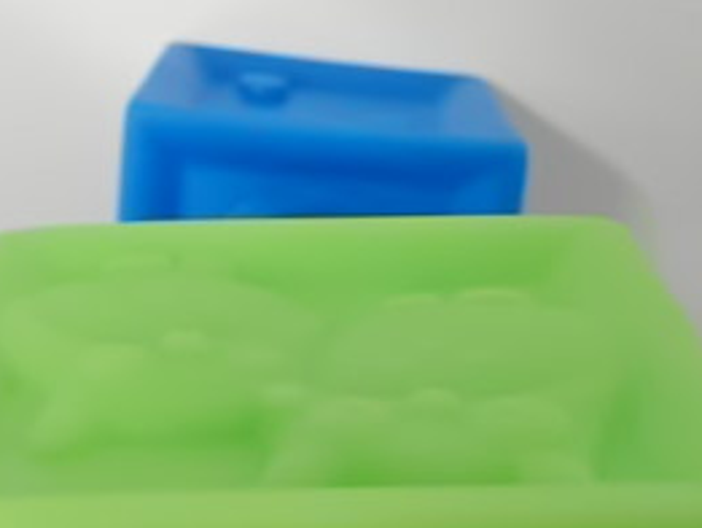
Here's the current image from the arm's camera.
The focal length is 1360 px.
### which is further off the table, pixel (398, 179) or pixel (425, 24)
Pixel (398, 179).

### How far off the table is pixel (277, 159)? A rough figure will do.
0.05 metres.

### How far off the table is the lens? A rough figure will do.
0.23 metres.

